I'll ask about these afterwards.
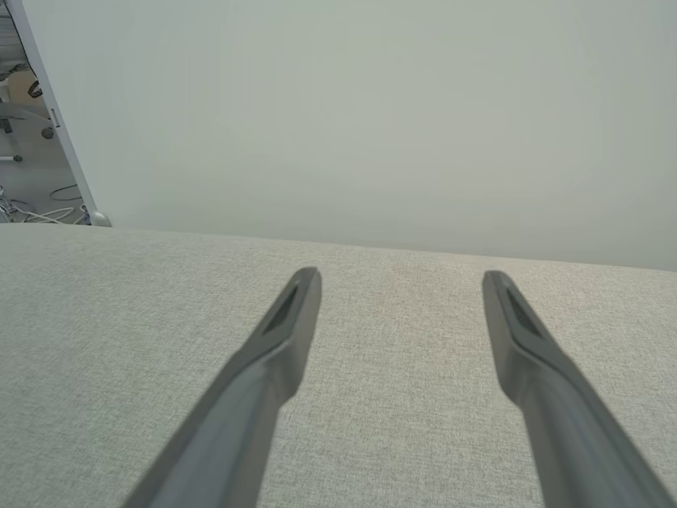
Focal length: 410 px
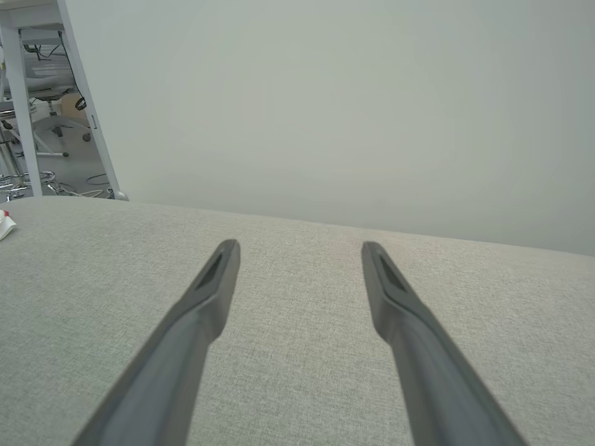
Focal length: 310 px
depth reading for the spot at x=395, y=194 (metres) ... 0.610
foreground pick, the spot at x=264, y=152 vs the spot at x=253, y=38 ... spot at x=253, y=38
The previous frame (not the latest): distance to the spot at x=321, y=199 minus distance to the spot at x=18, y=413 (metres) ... 0.411
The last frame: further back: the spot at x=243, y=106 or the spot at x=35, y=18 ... spot at x=35, y=18
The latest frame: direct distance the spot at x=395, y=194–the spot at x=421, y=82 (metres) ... 0.207
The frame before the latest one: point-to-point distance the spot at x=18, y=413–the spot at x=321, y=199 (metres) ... 0.496
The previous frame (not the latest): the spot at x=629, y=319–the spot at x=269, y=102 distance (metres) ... 0.567
